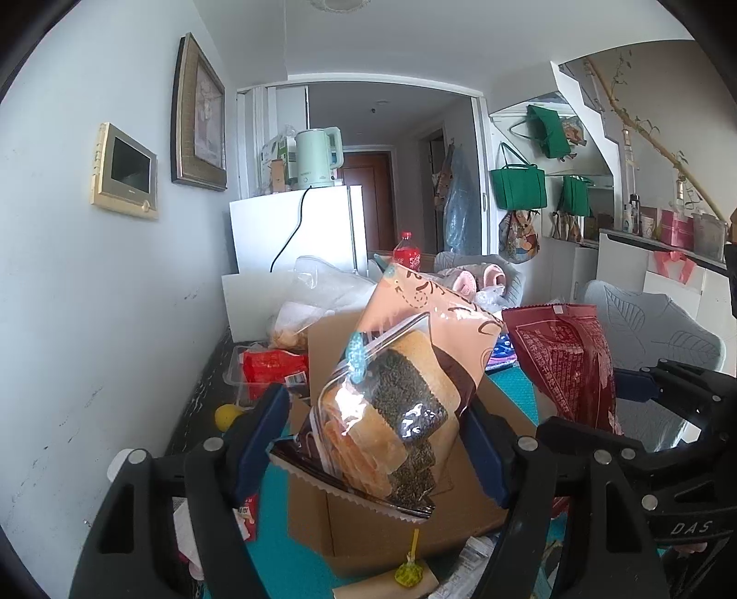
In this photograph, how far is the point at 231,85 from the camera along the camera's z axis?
3.436ft

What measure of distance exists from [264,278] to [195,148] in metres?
0.51

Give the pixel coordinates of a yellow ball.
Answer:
[228, 415]

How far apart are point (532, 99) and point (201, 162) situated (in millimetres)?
1799

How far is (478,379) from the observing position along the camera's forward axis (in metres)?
0.10

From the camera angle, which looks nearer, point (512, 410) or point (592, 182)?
point (512, 410)

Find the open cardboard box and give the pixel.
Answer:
(399, 525)

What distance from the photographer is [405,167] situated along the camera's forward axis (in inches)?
128.67

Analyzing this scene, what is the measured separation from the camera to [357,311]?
621 millimetres

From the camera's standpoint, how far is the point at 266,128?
50.75 inches

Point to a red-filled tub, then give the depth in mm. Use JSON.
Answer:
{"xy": [272, 369], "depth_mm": 508}

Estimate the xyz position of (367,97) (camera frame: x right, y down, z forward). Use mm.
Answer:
(4, -1648, 1720)

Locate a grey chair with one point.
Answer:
[654,332]

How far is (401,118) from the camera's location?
232.3 centimetres

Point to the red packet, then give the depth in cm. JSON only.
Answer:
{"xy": [567, 364], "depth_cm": 13.8}

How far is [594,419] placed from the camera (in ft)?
0.39

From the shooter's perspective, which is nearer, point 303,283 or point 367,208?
point 303,283

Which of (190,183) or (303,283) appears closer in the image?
(303,283)

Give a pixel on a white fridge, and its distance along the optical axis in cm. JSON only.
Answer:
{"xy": [300, 231], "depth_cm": 98.6}

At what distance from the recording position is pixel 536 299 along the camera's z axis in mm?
2091

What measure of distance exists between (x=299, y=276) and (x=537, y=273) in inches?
84.79

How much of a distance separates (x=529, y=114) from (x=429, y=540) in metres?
2.56

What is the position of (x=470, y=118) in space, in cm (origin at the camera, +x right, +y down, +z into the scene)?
(76.0, -142.9, 163.6)
